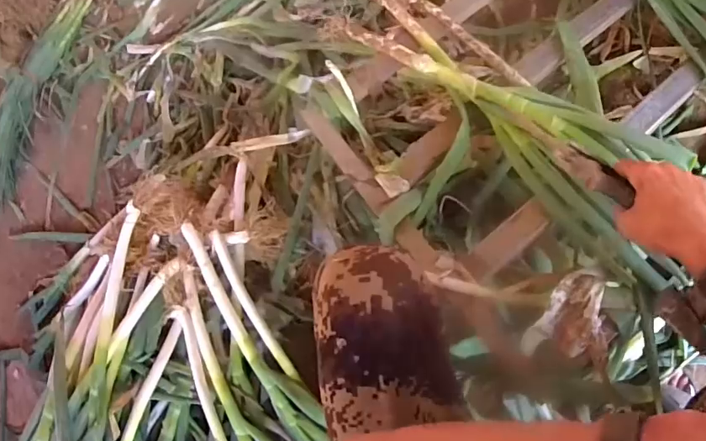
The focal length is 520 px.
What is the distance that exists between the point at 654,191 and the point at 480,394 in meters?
0.58

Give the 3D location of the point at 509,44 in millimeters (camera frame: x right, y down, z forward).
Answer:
(337, -394, 1064)

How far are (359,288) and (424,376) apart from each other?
116mm

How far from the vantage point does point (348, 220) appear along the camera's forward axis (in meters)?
1.04

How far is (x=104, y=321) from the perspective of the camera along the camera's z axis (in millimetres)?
828

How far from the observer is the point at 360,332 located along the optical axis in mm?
472

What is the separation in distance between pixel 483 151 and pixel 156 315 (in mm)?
673

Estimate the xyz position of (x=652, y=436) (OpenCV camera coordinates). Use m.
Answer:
(0.172, 0.140, 0.259)

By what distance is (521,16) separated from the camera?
3.597 ft

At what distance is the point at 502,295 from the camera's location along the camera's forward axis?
0.59m

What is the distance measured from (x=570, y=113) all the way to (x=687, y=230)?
0.28m

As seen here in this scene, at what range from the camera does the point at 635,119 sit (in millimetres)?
603

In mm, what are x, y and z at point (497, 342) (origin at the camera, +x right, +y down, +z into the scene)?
(166, 149, 592)

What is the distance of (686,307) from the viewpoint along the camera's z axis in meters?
0.36

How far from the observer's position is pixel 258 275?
1065 mm

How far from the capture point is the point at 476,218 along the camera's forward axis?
2.991ft
